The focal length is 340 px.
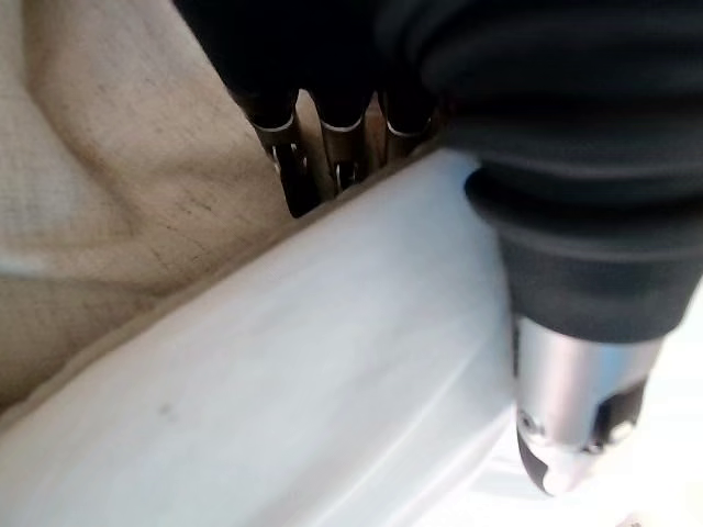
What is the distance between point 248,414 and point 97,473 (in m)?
0.036

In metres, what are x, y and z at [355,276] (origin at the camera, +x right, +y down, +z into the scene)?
(-0.001, -0.002, 0.090)

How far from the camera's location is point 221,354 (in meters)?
0.087

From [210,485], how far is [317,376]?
36 millimetres

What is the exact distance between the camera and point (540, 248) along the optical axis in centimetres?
6.1

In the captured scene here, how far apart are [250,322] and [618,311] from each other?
7.9 cm

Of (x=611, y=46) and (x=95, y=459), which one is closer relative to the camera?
(x=611, y=46)

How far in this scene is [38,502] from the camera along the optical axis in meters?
0.077

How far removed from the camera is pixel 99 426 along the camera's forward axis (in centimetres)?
8.2

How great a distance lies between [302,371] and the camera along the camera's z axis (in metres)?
0.090

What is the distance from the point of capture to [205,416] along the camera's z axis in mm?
86

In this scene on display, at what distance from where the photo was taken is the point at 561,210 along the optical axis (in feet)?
0.185

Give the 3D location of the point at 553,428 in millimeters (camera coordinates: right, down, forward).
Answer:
(46, 34, 81)

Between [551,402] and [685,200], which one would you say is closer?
[685,200]

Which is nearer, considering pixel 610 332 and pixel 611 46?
pixel 611 46

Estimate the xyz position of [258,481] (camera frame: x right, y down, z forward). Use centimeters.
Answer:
(-2.6, 5.1, 8.8)

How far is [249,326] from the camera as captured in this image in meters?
0.088

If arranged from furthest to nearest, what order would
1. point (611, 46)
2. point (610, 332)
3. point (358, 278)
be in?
point (358, 278) > point (610, 332) > point (611, 46)

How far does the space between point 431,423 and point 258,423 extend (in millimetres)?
48

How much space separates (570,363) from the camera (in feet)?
0.237

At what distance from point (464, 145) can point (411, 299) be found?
0.141ft

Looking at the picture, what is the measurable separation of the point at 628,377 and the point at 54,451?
0.129 m

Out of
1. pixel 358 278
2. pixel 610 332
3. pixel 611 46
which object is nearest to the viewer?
pixel 611 46
